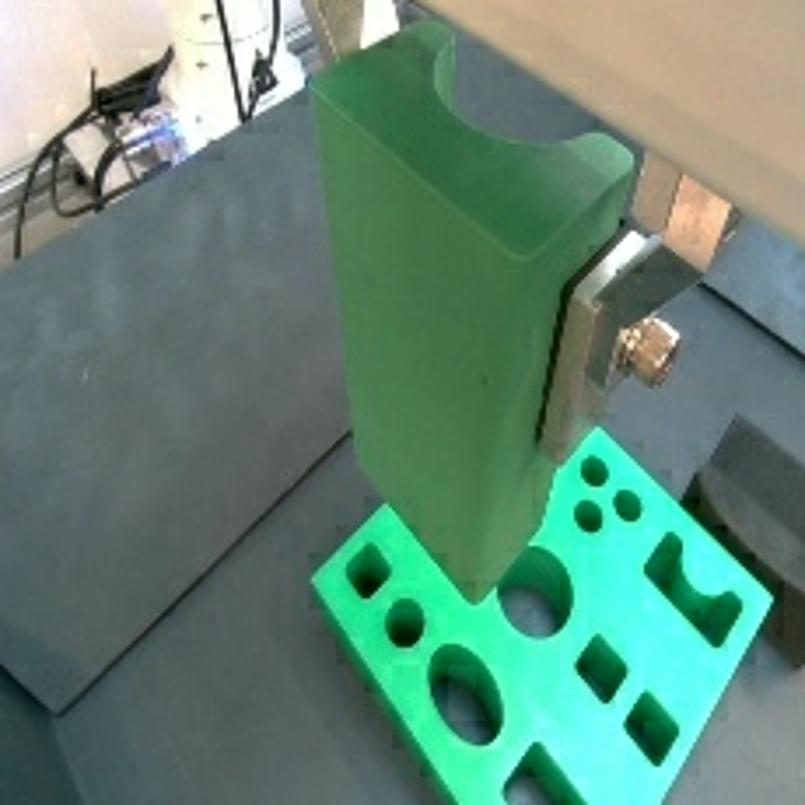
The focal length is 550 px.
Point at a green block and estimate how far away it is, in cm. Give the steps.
Position in the image: (600, 715)
Edges: (418, 749), (716, 546)
Apparent size = sqrt((716 - 418)^2 + (749 - 546)^2) = 361 px
True size ≈ 23.5 cm
Depth = focal length * true size / apparent size = 550 * 23.5 / 361 = 35.8 cm
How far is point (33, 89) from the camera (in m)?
0.688
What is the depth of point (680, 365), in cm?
53.4
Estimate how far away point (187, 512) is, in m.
0.448
